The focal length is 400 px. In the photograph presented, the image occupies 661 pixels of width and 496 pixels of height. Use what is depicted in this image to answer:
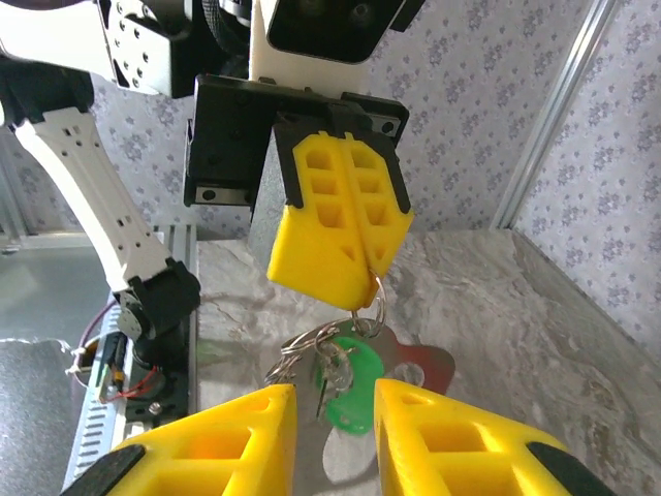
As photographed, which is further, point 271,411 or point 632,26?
point 632,26

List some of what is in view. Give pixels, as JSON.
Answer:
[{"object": "thin silver keyring", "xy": [375, 303]}]

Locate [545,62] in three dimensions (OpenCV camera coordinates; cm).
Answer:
(41.6, -36.1, 77.6)

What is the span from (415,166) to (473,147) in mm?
133

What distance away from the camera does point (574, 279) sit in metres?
0.827

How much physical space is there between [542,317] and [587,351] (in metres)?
0.085

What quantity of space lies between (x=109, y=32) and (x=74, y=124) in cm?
19.4

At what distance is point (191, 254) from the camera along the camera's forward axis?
2.381 feet

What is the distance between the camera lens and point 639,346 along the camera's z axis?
702 mm

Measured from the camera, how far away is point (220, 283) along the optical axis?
675 mm

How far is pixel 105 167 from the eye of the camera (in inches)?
16.99

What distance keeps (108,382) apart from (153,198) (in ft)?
1.183

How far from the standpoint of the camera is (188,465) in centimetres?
5.9

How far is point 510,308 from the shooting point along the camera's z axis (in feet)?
2.371

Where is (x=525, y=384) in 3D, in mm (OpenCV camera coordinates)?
(285, 201, 590)

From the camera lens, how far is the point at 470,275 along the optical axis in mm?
786

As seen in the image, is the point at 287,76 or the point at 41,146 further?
the point at 41,146

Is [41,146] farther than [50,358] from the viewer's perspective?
No
